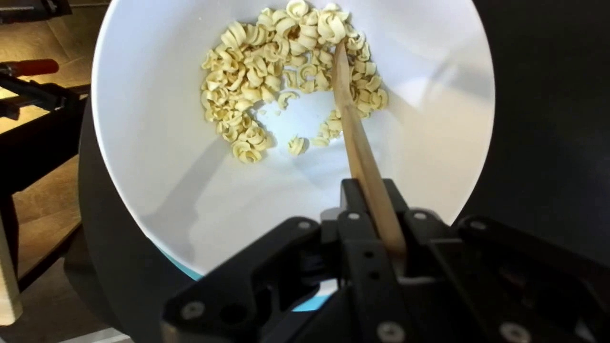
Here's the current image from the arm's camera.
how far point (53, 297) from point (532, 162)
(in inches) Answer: 75.1 in.
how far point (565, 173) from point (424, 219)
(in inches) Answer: 16.4 in.
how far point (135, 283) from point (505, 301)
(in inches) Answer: 21.5 in.
